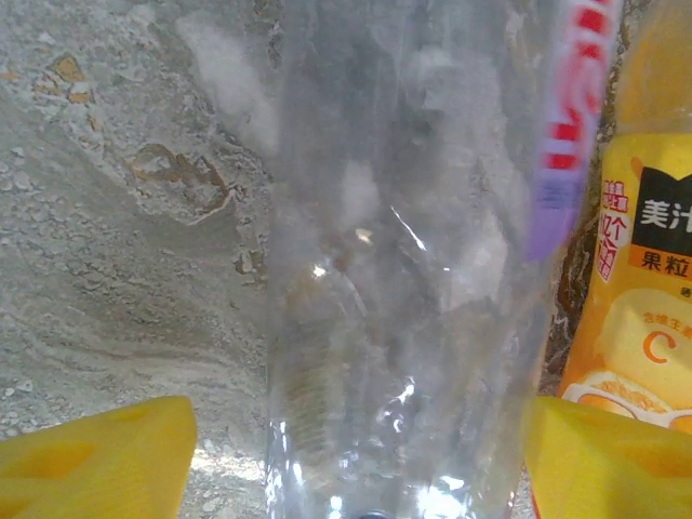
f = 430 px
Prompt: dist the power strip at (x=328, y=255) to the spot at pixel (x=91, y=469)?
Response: No power strip in view, so I can't say.

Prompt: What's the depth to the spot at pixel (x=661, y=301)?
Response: approx. 0.096 m

